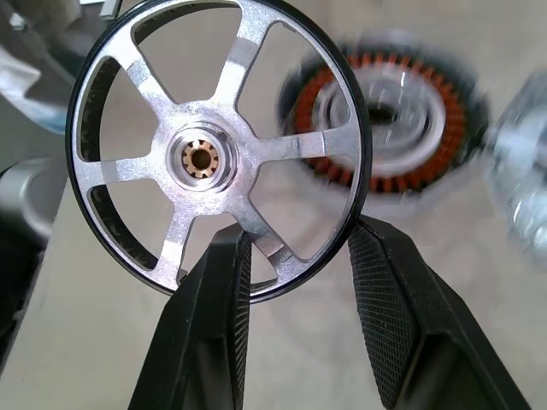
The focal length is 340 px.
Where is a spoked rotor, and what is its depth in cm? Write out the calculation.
Position in the image: (217, 145)
Endpoints: (67, 150), (371, 150)
Apparent size = 371 − 67 = 304 px
Real size ≈ 8.2 cm
Distance from the camera = focal length × real size ÷ apparent size = 340 × 8.2 ÷ 304 = 9.2 cm
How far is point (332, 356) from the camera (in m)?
0.144
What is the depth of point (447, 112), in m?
0.167
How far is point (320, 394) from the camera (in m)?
0.139
